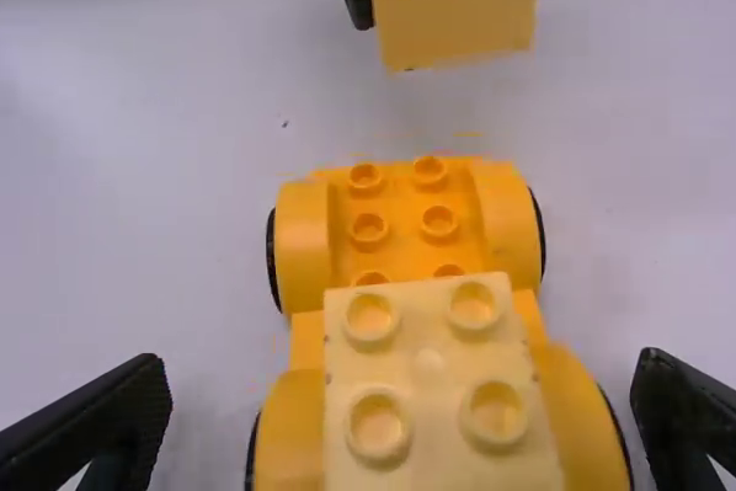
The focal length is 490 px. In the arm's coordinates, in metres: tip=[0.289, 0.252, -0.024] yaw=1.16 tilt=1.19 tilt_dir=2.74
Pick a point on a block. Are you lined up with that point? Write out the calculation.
Block: at (436, 405)
Going straight down, the gripper lands at: (398, 378)
Gap right in the image ≈ 0.006 m
Gap up in the image ≈ -0.014 m
Image right, in the arm's axes = (cos(yaw), sin(yaw)) = (cos(1.16), sin(1.16)) = (0.399, 0.917)
Image up, in the arm's axes = (-sin(yaw), cos(yaw)) = (-0.917, 0.399)
Move = gap right × image right + gap up × image up = 0.006 × (0.399, 0.917) + (-0.014) × (-0.917, 0.399) = (0.015, 0.000) m
New position = tip + move = (0.289, 0.252) + (0.015, 0.000) = (0.304, 0.252) m
Length of the move = √(0.015² + 0.000²) = 0.015 m
Lined up (within 0.02 m)? 0.015 < 0.02, so yes
